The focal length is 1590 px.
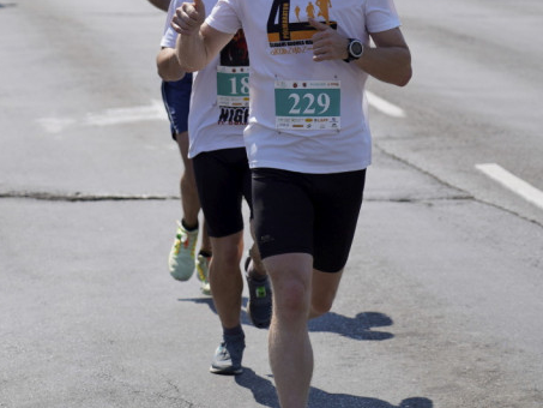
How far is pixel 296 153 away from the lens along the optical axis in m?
5.45

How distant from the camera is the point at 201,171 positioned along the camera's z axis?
6.29 meters

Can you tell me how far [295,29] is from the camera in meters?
5.45

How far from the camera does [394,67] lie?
5387mm

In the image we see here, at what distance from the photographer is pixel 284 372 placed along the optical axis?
5262 millimetres

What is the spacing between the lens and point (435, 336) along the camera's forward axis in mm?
6908

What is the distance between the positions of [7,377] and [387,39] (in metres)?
2.05

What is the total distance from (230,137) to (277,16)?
890mm

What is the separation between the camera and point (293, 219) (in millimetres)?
5399

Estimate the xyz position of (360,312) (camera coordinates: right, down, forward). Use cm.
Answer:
(41, 50, 732)

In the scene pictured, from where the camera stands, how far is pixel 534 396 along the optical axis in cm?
607

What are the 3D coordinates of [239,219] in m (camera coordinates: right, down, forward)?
(-0.13, 0.06, 6.33)

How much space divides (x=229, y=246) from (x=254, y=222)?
2.72ft

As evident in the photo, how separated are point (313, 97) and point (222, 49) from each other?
2.83ft

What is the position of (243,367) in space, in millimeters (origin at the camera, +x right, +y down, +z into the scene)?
(-113, 669, 6518)

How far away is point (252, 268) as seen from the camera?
23.3ft

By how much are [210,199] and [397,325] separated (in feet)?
4.14
